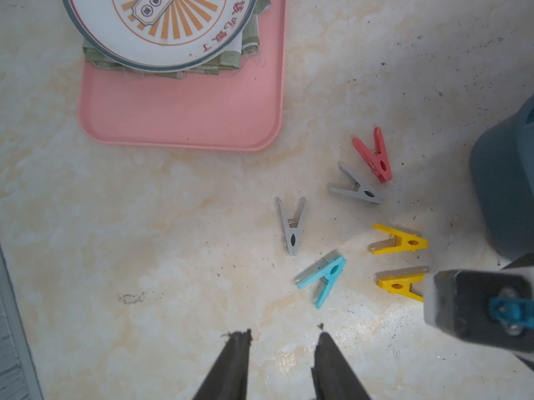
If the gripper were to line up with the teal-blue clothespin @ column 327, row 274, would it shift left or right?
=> Right.
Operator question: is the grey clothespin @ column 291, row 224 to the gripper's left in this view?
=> No.
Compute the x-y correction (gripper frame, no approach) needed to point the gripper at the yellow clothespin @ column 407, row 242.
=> Right by 13.6 centimeters, down by 4.2 centimeters.
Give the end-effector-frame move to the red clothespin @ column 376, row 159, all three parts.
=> Right by 10.8 centimeters, up by 2.7 centimeters, forward by 16.9 centimeters.
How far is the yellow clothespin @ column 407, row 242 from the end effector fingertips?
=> 19.1 centimeters.
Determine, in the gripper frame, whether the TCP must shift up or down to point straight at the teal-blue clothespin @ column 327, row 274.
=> Down.
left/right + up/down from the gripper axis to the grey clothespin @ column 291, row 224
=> Right by 2.0 centimeters, down by 3.3 centimeters.
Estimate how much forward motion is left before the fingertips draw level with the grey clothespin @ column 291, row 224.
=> 14.6 centimeters.
